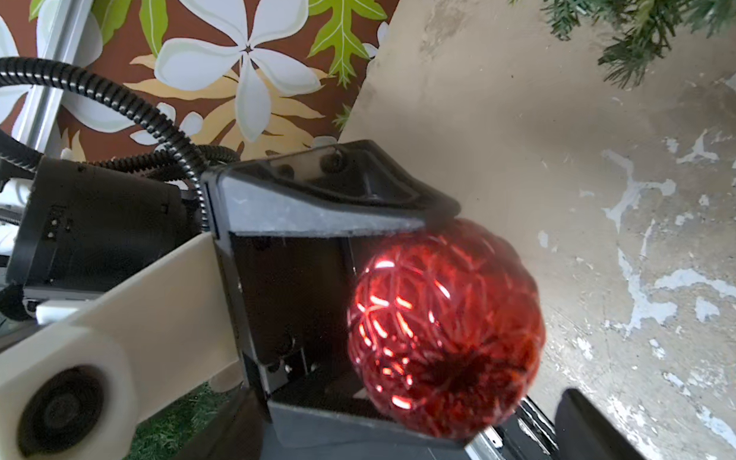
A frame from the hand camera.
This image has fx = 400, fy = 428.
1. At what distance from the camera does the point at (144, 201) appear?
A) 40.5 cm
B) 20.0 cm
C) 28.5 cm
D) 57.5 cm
B)
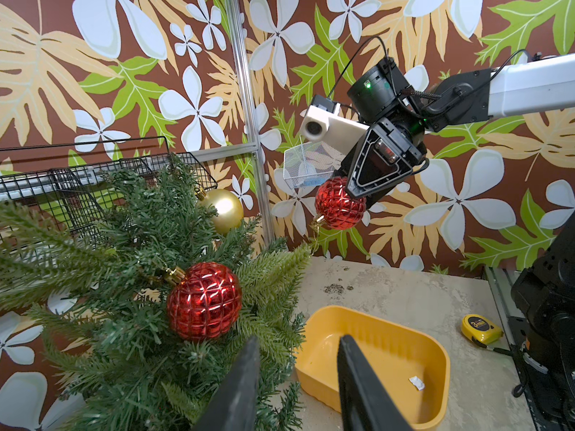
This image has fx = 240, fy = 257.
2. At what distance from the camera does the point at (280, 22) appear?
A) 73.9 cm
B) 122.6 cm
A)
